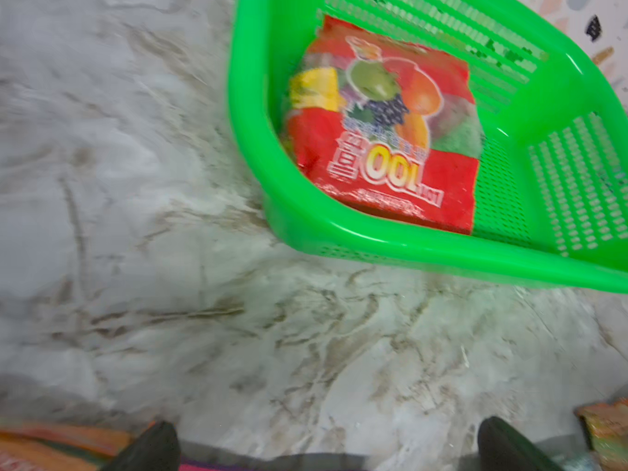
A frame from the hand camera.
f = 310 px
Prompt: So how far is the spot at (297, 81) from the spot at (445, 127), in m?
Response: 0.11

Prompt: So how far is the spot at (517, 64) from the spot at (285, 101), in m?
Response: 0.27

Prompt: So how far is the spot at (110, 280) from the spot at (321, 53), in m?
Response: 0.18

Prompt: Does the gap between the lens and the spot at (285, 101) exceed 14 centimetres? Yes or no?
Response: Yes

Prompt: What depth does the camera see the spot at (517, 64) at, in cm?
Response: 32

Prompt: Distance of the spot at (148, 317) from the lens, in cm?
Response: 17

